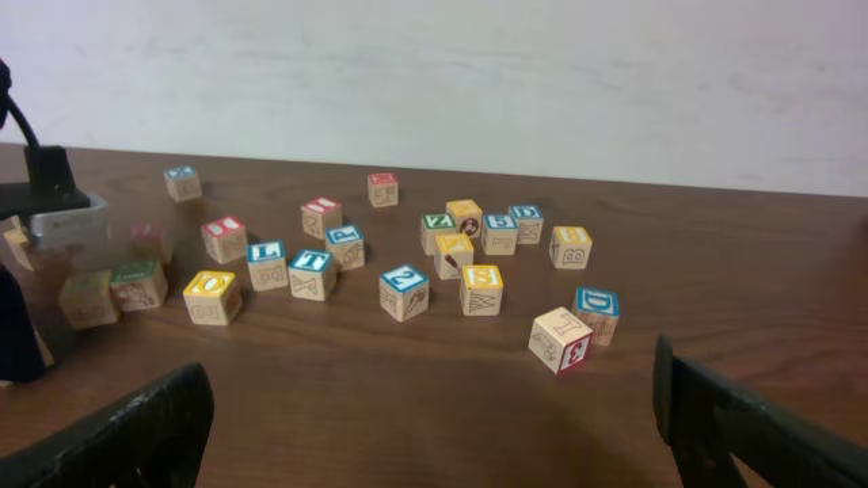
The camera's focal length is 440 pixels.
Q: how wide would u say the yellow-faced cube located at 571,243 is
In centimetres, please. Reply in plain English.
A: Somewhere near 3.7 cm.
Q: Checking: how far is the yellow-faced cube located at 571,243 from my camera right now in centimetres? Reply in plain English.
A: I'd say 40.5 cm.
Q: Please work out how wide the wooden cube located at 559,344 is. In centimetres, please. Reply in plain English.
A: About 4.7 cm across.
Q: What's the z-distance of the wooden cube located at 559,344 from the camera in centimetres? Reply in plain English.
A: Roughly 30.1 cm.
